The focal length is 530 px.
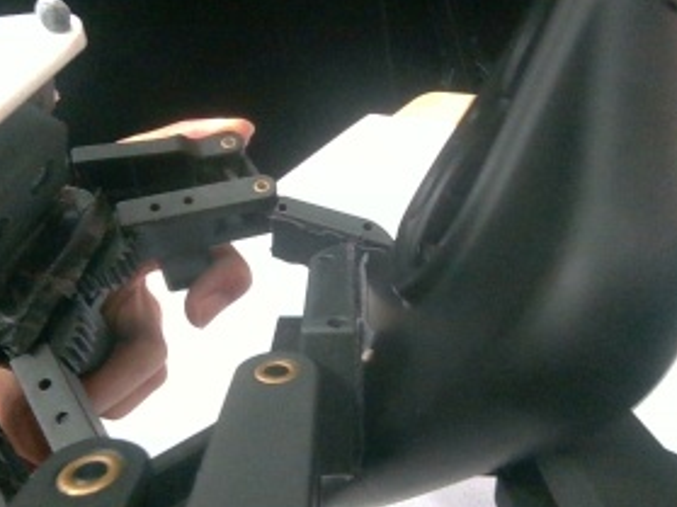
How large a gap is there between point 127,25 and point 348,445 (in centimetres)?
113.6

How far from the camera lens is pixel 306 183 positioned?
0.593m

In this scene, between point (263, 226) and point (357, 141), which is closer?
point (263, 226)

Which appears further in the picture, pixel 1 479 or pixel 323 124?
pixel 323 124

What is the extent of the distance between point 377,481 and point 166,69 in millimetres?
1158

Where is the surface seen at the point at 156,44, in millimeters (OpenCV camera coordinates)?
(-369, -424, 1070)

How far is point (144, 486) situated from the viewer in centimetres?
6.1

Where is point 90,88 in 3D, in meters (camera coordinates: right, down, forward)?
(-0.475, -0.317, 1.009)

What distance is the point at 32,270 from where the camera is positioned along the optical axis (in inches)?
5.64

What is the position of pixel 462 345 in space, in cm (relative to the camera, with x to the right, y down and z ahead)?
(1.6, 1.2, 6.6)

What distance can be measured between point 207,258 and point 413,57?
1.517 meters

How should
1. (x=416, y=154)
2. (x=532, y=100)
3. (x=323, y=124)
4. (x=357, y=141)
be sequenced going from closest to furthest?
1. (x=532, y=100)
2. (x=416, y=154)
3. (x=357, y=141)
4. (x=323, y=124)

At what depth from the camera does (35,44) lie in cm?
10.7

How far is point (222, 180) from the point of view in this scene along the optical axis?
18.1 centimetres

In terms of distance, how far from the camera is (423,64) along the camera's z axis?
5.169 ft

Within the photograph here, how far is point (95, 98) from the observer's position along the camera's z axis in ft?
3.336

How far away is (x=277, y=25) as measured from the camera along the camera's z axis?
125.0 centimetres

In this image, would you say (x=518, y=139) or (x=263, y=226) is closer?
(x=518, y=139)

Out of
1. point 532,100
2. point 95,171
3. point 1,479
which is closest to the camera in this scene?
point 532,100

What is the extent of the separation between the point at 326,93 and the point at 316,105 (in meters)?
0.046

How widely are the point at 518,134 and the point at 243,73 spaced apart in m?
1.249

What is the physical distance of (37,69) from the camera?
0.347ft

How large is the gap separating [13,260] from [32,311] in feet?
0.058
